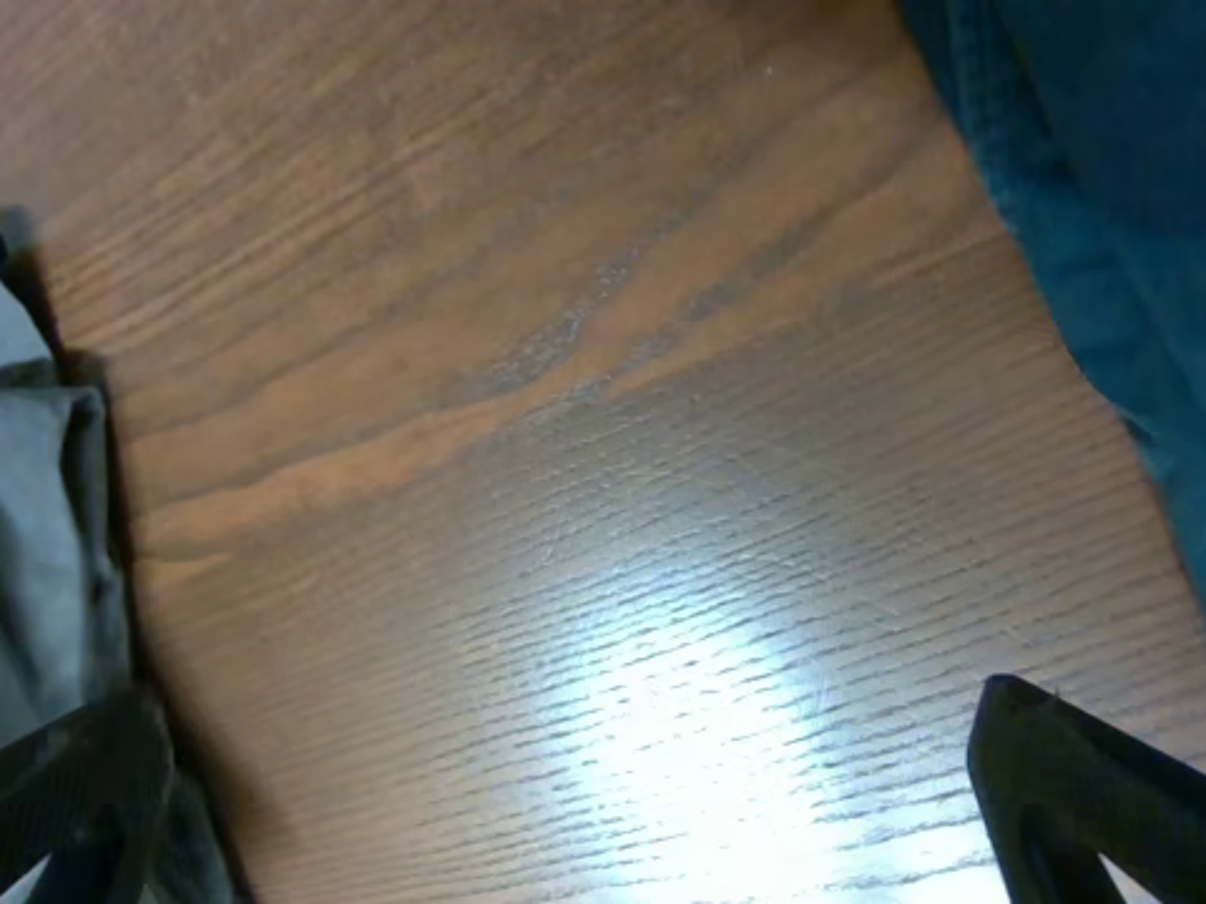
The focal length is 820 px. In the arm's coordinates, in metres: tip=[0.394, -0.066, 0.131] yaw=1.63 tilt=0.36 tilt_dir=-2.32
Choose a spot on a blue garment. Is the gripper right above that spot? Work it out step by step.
Blue garment: at (1164, 121)
Spot straight below the gripper: (692, 491)
Offset right in the picture ≈ 0.099 m
Offset up in the picture ≈ 0.090 m
Picture right, in the arm's axes = (cos(yaw), sin(yaw)) = (cos(1.63), sin(1.63)) = (-0.059, 0.998)
Picture up, in the arm's axes = (-sin(yaw), cos(yaw)) = (-0.998, -0.059)
Move = offset right * picture right + offset up * picture up = 0.099 * (-0.059, 0.998) + 0.090 * (-0.998, -0.059) = (-0.096, 0.093) m
New position = tip + move = (0.394, -0.066) + (-0.096, 0.093) = (0.298, 0.027) m
Length of the move = sqrt((-0.096)^2 + 0.093^2) = 0.134 m
Lined up (within 0.02 m)? 0.134 >= 0.02, so no
